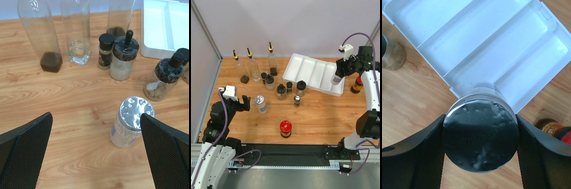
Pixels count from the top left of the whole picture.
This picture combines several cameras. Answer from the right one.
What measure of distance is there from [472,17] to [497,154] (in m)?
0.341

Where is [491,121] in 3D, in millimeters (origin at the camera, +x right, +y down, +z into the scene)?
(10, 18, 108)

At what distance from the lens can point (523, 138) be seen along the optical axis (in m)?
0.106

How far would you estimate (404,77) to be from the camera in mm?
377

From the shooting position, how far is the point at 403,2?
14.07 inches

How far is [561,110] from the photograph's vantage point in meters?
0.390

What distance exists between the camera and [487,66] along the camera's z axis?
37.8 cm

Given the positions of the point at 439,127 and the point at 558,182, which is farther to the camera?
the point at 439,127

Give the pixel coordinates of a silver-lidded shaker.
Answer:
[480,136]

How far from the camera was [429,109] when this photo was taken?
381 mm

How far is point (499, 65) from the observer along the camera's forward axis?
37.9cm

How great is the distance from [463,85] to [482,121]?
273 mm

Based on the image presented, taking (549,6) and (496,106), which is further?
(549,6)

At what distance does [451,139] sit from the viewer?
0.112 meters

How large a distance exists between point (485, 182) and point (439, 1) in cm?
43.2

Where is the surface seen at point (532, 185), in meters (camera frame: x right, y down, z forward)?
(0.030, 0.050, 0.087)

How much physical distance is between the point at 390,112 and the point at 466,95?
31.8 cm
